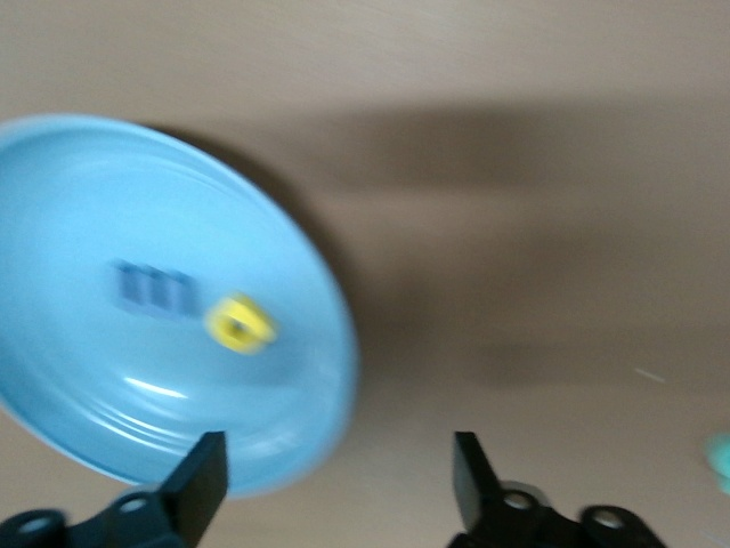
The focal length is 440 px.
What's the range from the camera to the surface at (79, 109)? Tell me briefly. -> That's 18.5cm.
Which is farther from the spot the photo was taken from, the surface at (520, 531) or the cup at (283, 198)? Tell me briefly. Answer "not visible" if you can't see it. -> not visible
Find a blue plate and give the pixel. Answer "not visible" if you can't see it. -> (69, 171)
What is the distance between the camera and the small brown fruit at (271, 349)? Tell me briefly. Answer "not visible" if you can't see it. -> not visible
